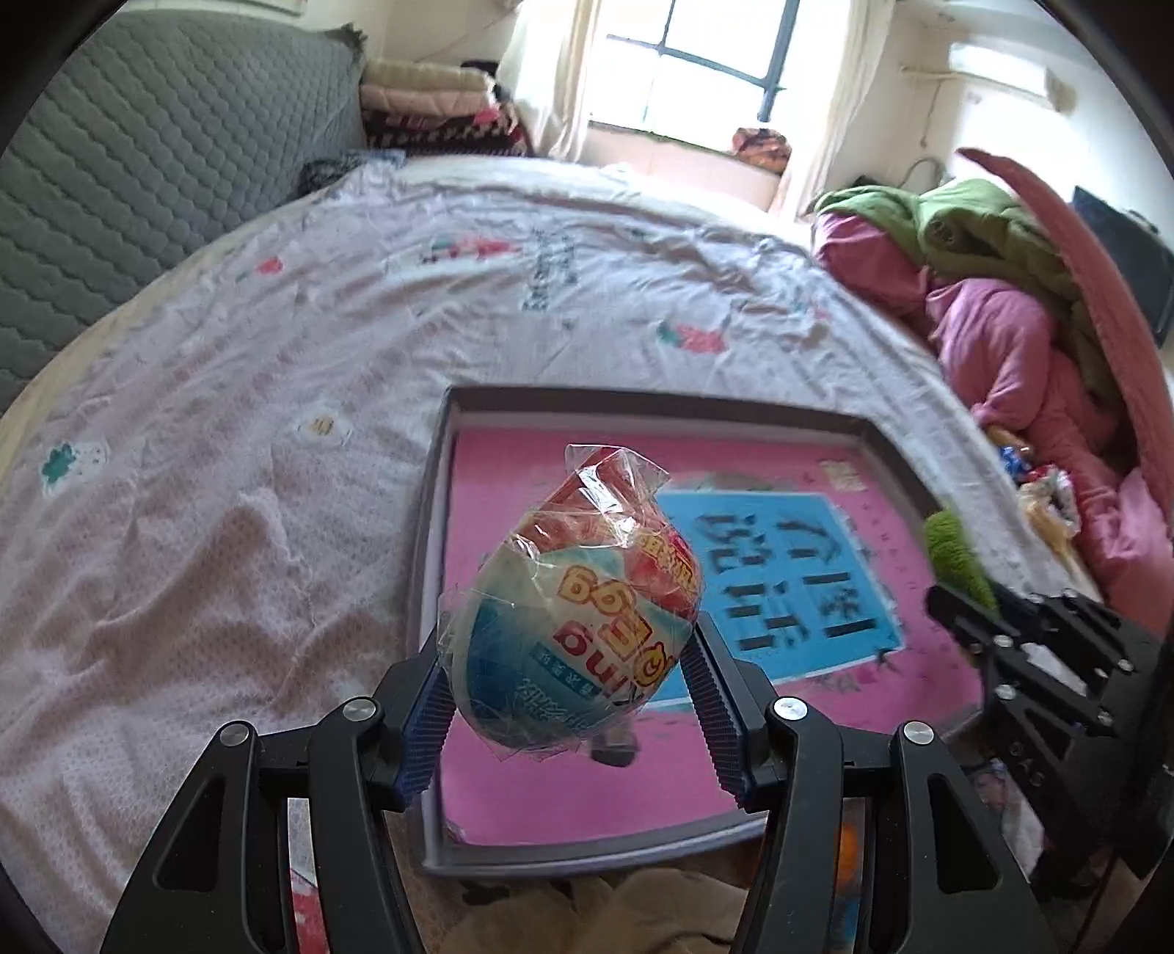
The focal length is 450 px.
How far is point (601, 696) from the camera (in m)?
0.081
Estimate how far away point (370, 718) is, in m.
0.068
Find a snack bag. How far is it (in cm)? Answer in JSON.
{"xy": [577, 617], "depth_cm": 8.0}
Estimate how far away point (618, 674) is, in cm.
8.1
